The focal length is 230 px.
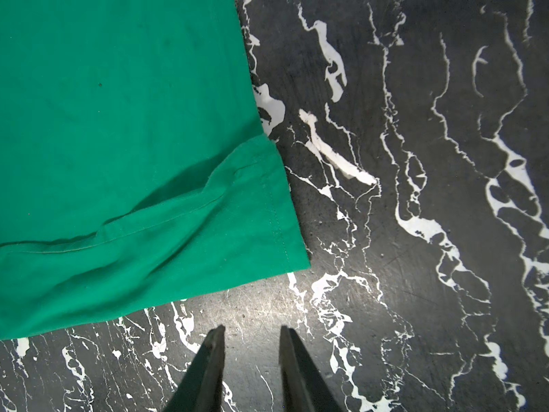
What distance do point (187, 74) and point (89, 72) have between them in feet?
0.320

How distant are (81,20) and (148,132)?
10.9cm

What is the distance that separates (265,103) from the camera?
18.1cm

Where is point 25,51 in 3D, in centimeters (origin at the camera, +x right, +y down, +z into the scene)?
(-24.0, -14.0, 20.1)

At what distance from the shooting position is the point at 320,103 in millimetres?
174

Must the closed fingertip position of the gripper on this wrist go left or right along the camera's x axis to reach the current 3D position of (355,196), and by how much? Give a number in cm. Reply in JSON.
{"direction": "right", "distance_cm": 6.9}

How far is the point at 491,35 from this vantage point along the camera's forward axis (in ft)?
0.513

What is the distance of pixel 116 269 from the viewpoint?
218 millimetres

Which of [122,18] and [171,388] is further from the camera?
[171,388]

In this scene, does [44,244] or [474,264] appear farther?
[44,244]

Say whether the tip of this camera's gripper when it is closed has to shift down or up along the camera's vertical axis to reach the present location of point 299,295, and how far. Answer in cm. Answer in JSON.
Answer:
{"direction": "down", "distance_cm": 1.9}

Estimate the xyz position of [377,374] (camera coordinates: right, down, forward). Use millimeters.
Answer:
(85, 131, 200)

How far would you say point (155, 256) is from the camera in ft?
0.687

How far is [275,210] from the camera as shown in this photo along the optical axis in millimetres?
180

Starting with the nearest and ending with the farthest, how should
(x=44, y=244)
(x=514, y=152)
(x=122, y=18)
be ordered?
(x=514, y=152)
(x=122, y=18)
(x=44, y=244)

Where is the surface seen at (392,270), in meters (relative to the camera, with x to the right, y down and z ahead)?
(0.089, 0.046, 0.186)

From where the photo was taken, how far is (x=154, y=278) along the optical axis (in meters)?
0.211

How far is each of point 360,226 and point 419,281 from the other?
0.189 feet

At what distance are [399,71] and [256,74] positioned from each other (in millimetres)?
99

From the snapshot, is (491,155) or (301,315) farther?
(301,315)

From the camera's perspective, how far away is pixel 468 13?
15.6cm

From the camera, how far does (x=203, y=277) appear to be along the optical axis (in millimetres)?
204

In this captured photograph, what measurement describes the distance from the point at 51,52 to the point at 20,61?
0.133 ft

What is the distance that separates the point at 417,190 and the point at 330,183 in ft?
0.194

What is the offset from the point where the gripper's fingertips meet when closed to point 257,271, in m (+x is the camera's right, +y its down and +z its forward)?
(-0.006, -0.001, 0.098)

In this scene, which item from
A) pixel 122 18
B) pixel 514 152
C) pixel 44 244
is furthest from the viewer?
pixel 44 244

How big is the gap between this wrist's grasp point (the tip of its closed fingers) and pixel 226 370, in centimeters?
16.6
